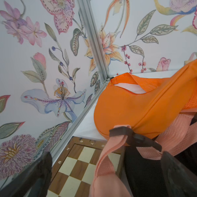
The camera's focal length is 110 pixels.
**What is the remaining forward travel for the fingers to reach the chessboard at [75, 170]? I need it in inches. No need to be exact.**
Approximately 2 inches.

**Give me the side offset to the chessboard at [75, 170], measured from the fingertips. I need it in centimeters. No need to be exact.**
Just about 5 centimeters to the left.

